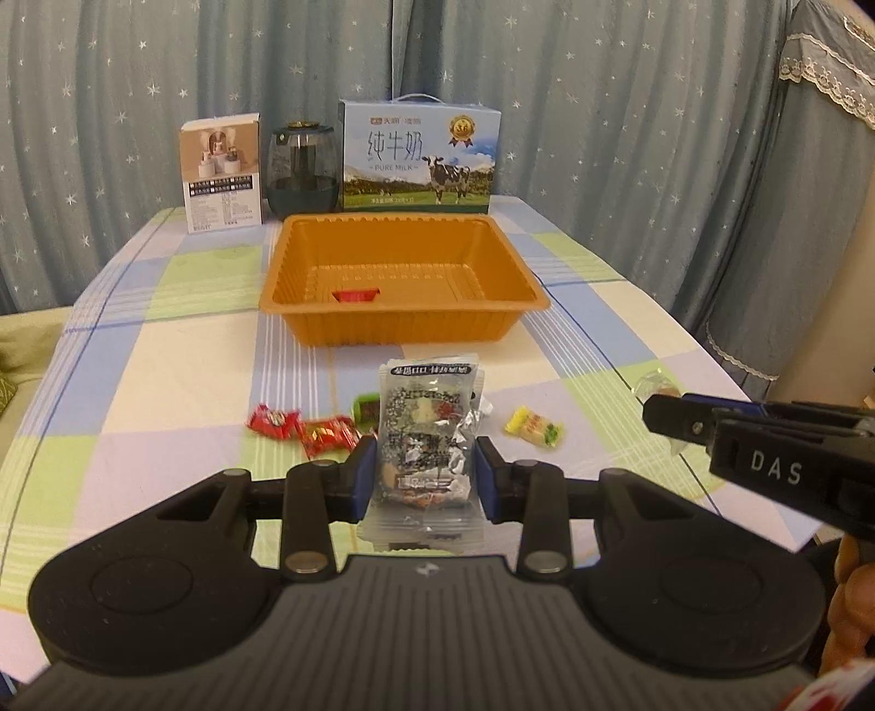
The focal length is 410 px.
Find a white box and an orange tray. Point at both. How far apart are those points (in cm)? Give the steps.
White box: pixel (217, 149), depth ≈ 53.4 cm
Orange tray: pixel (451, 280), depth ≈ 52.1 cm
Gap in the image plane ≈ 43.0 cm
Depth gap = 53.4 − 52.1 = 1.3 cm
Distance = √(gap in the image plane² + depth gap²) = √(43.0² + 1.3²) = 43.0 cm
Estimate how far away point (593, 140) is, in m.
0.903
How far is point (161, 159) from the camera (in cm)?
68.2
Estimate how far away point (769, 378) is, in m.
1.069
